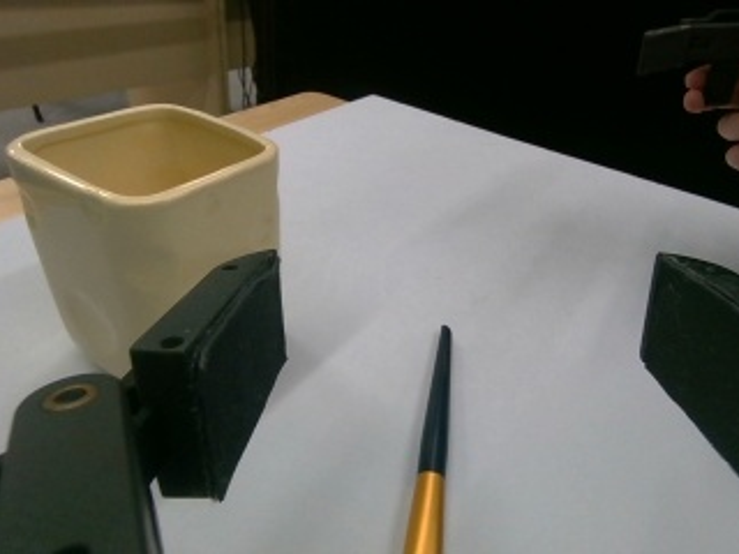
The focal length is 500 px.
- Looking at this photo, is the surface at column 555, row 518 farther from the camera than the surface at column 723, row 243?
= No
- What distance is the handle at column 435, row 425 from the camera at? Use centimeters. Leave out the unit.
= 23.5
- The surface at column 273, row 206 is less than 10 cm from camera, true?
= No
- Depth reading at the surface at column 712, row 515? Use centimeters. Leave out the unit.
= 21.6
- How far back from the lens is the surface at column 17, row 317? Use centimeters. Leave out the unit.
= 28.8
